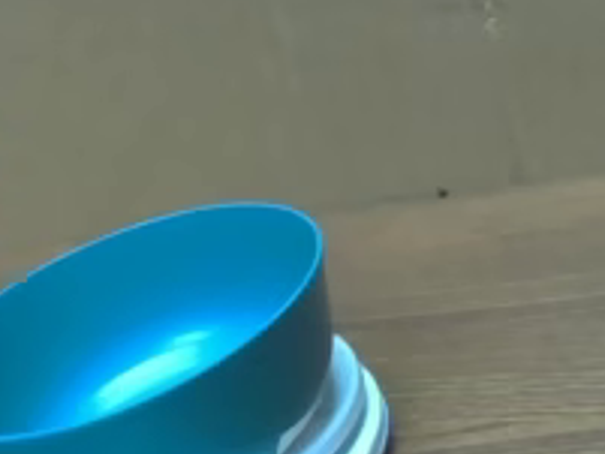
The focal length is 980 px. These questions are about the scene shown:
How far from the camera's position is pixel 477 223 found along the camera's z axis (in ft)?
1.999

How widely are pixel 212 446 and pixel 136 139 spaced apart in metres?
0.429

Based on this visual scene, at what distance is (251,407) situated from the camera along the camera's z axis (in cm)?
34.4

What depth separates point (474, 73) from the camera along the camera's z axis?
2.013ft

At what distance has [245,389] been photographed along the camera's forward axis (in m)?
0.339

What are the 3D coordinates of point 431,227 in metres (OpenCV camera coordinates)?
(0.085, 0.000, 0.626)

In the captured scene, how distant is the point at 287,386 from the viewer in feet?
1.169

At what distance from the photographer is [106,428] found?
32.2cm

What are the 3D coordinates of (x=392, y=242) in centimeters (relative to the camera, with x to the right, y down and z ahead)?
(5.9, 1.0, 62.1)

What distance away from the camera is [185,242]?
46.9 cm

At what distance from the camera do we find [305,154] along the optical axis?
690 millimetres

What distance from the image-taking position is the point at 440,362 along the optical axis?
1.564ft

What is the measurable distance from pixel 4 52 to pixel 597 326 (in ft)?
1.604

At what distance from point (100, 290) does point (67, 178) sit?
332mm

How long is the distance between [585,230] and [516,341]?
11.5 centimetres

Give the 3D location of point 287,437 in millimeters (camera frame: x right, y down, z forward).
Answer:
(-5, 79, 367)

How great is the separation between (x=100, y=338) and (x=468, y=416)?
6.91 inches

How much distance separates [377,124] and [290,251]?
247mm
